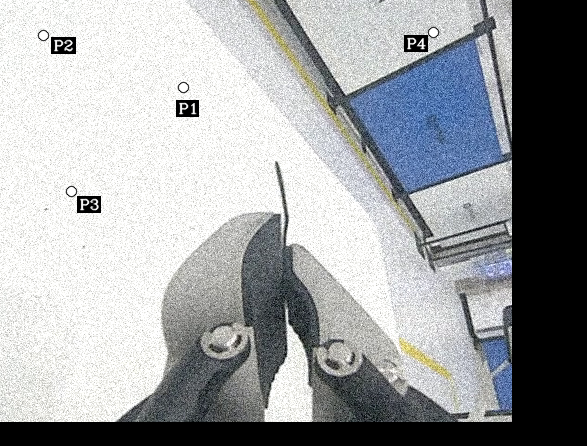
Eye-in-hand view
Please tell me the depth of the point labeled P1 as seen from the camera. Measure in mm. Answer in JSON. {"value_mm": 393}
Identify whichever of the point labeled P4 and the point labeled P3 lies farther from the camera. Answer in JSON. {"value": "point labeled P4"}
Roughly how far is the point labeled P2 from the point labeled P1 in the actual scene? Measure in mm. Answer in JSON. {"value_mm": 133}
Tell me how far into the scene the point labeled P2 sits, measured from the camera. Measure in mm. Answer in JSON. {"value_mm": 278}
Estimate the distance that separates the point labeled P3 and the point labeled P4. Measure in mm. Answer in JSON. {"value_mm": 2658}
